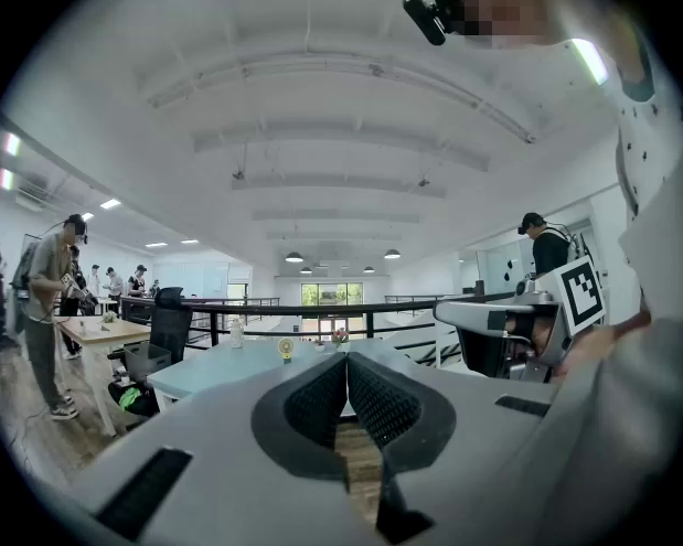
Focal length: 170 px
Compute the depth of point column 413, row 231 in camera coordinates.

583 cm.

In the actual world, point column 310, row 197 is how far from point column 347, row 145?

188 cm.

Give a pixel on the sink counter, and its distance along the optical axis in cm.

Can't see any sink counter.

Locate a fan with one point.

column 286, row 348

